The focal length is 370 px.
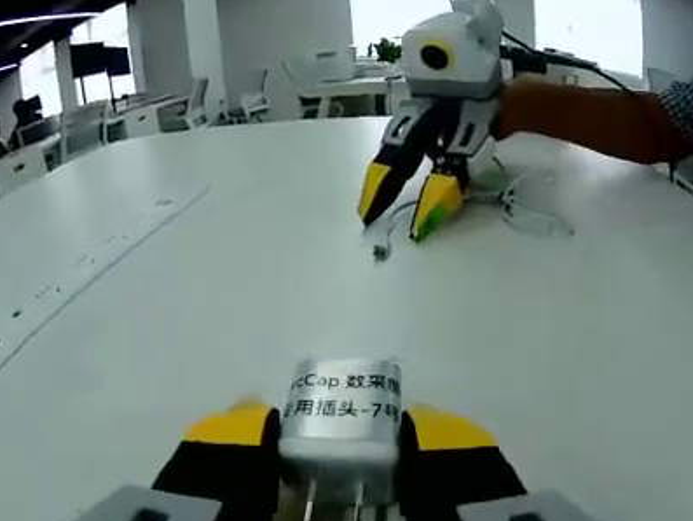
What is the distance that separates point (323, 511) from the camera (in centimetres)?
10.2

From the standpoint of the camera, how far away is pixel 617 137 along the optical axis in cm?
31.9

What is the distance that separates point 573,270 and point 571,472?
0.480 feet

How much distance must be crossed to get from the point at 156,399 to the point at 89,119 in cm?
279.2

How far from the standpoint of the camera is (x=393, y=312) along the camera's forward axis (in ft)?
0.642

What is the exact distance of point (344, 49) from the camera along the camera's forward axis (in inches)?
83.55

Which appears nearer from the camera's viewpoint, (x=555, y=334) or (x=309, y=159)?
(x=555, y=334)

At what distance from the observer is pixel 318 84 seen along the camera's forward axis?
2.124 m

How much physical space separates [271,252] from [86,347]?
0.144 meters

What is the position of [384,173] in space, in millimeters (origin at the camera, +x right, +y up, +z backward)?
(30, 67, -282)

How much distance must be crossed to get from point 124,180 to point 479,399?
0.552m

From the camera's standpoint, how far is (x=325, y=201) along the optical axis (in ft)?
1.098

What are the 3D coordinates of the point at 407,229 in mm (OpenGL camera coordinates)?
(46, 23, -277)

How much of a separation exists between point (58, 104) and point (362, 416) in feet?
23.914

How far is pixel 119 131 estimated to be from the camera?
7.929 feet

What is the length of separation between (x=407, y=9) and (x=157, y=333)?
15.863ft

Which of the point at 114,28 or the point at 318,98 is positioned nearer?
the point at 318,98

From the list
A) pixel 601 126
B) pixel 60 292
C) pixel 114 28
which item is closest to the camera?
pixel 60 292

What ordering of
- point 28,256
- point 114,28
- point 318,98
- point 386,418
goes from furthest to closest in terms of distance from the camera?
point 114,28 → point 318,98 → point 28,256 → point 386,418

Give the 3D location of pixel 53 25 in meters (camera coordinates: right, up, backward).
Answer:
(-4.614, 3.612, -3.496)

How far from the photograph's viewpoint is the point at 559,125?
1.072 ft

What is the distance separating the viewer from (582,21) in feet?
9.942
